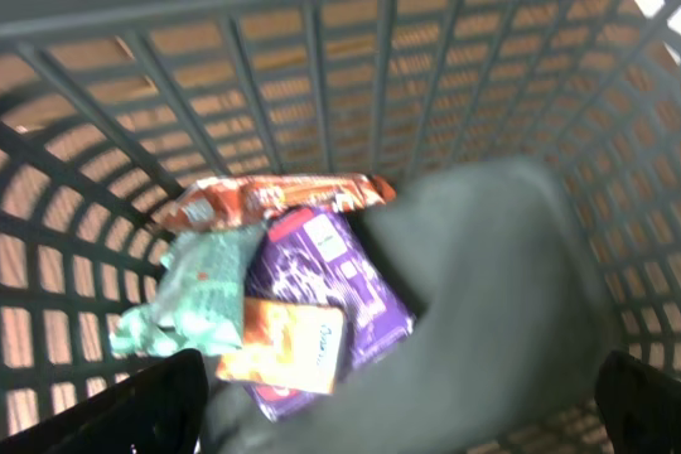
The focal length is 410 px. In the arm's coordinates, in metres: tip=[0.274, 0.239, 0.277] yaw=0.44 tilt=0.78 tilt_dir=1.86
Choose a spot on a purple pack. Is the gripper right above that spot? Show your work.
Purple pack: pixel (312, 269)
Spot straight below the gripper: (354, 362)
Offset right in the image ~ -0.035 m
Offset up in the image ~ 0.065 m
Image right, in the arm's axes = (cos(yaw), sin(yaw)) = (cos(0.44), sin(0.44)) = (0.905, 0.426)
Image up, in the arm's axes = (-sin(yaw), cos(yaw)) = (-0.426, 0.905)
Move = offset right * image right + offset up * image up = -0.035 * (0.905, 0.426) + 0.065 * (-0.426, 0.905) = (-0.059, 0.044) m
Target = tip + move = (0.274, 0.239) + (-0.059, 0.044) = (0.215, 0.283) m
Distance to move = sqrt((-0.059)**2 + 0.044**2) = 0.074 m
Lined up (within 0.02 m)? 0.074 >= 0.02, so no
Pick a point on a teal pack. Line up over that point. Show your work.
Teal pack: pixel (191, 319)
Spot straight below the gripper: (354, 362)
Offset right in the image ~ -0.098 m
Offset up in the image ~ 0.023 m
Image right, in the arm's axes = (cos(yaw), sin(yaw)) = (cos(0.44), sin(0.44)) = (0.905, 0.426)
Image up, in the arm's axes = (-sin(yaw), cos(yaw)) = (-0.426, 0.905)
Move = offset right * image right + offset up * image up = -0.098 * (0.905, 0.426) + 0.023 * (-0.426, 0.905) = (-0.098, -0.021) m
Target = tip + move = (0.274, 0.239) + (-0.098, -0.021) = (0.176, 0.218) m
Distance to move = sqrt((-0.098)**2 + (-0.021)**2) = 0.100 m
Lined up before the move (within 0.02 m)? 0.100 >= 0.02, so no
